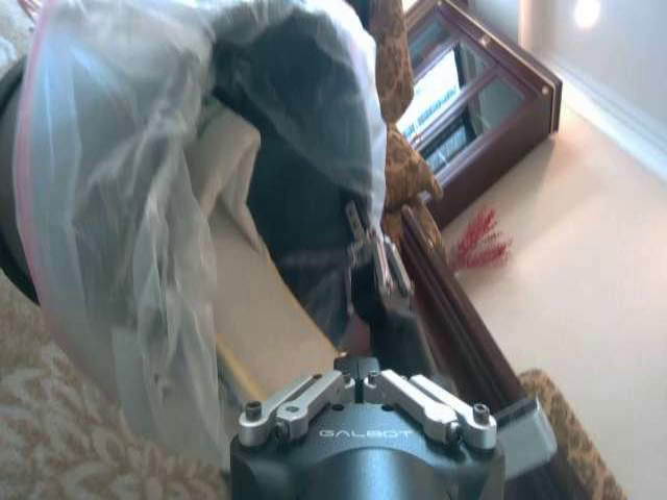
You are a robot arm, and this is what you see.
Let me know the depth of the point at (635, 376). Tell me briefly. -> The depth at the point at (635, 376) is 2.04 meters.
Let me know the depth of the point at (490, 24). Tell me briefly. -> The depth at the point at (490, 24) is 3.29 meters.
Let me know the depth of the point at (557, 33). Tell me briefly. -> The depth at the point at (557, 33) is 2.87 meters.
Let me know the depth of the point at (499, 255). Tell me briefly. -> The depth at the point at (499, 255) is 2.64 meters.
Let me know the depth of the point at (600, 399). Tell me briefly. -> The depth at the point at (600, 399) is 2.06 meters.
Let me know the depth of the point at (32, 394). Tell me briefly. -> The depth at the point at (32, 394) is 0.41 meters.
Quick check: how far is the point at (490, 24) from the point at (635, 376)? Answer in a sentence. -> The real-world distance between the point at (490, 24) and the point at (635, 376) is approximately 2.58 meters.
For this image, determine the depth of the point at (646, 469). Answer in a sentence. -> In camera coordinates, the point at (646, 469) has a depth of 1.87 meters.
